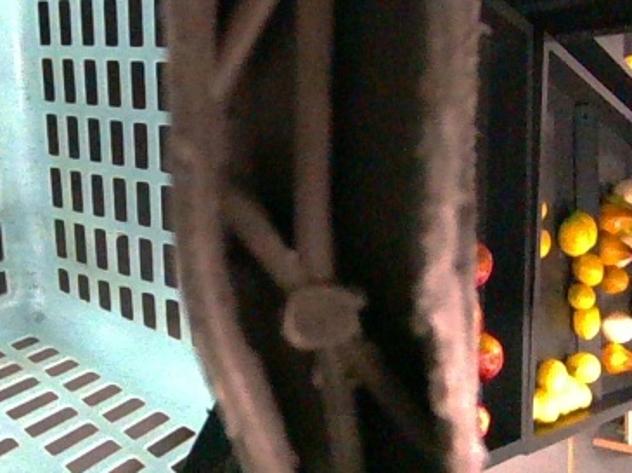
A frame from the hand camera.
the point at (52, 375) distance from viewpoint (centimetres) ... 31.3
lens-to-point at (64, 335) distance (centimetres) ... 33.3
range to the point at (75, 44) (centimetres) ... 29.2
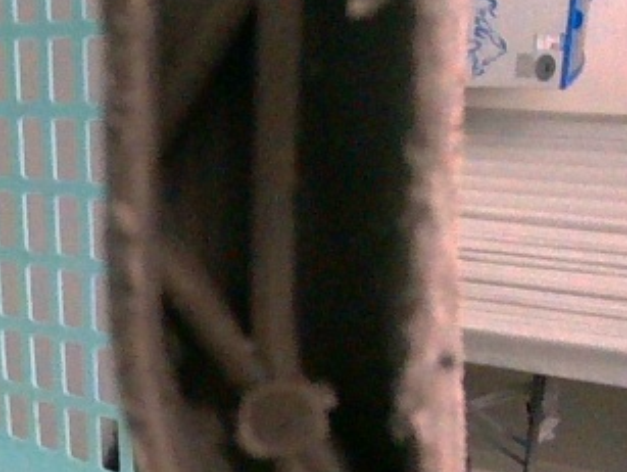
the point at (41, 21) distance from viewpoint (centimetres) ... 26.0
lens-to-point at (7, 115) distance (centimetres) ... 27.4
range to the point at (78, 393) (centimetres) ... 28.4
